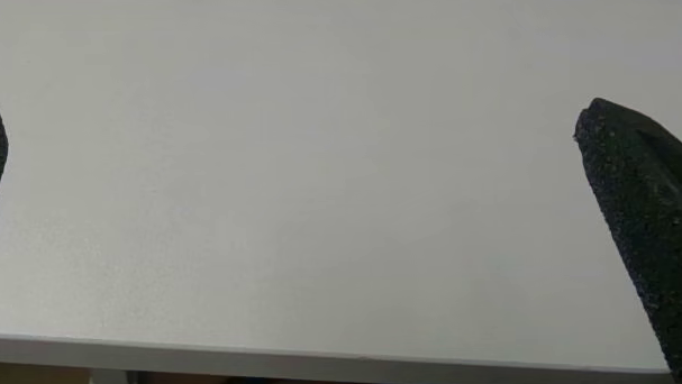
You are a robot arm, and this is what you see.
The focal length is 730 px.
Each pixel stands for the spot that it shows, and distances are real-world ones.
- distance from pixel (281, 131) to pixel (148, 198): 6 centimeters
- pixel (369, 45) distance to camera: 32 centimeters
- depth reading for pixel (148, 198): 25 centimeters
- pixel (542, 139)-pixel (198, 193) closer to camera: pixel (198, 193)
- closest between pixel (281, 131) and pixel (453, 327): pixel (453, 327)
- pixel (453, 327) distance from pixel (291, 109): 10 centimeters
